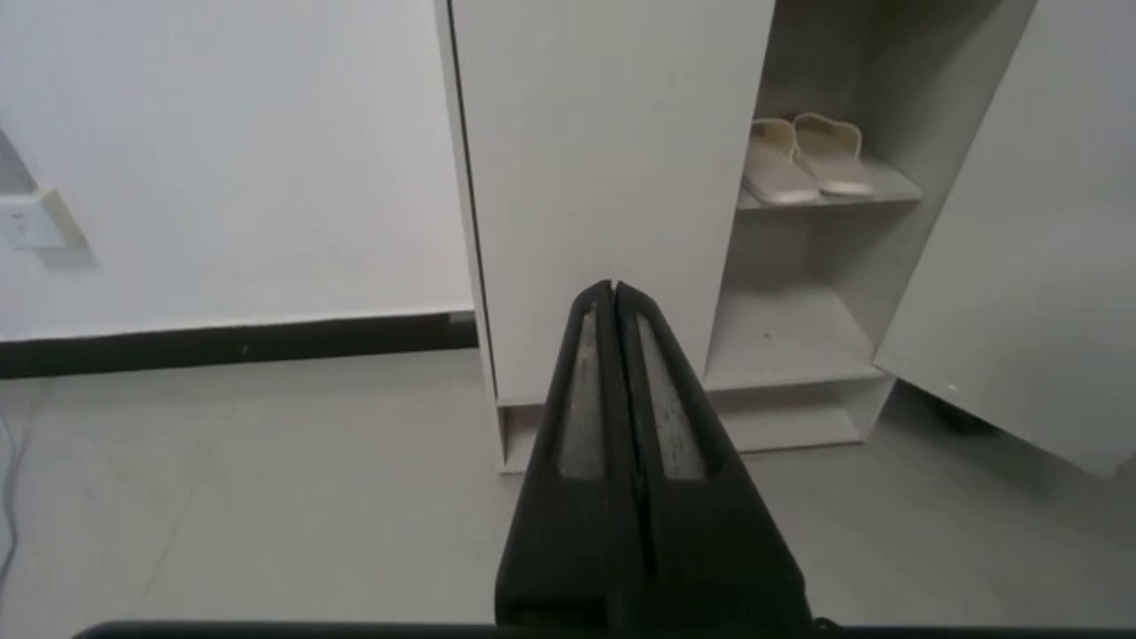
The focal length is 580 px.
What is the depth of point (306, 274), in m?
0.804
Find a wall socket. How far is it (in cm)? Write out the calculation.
Position in the image: (38, 220)
Opposite edges: (40, 190), (43, 247)
Size in the image = √((43 - 40)² + (247 - 190)²) = 57 px
Physical size ≈ 7.3 cm
Depth = focal length · physical size / size in the image = 580 · 7.3 / 57 = 74.3 cm
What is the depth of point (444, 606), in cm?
63.7
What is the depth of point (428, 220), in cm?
77.7
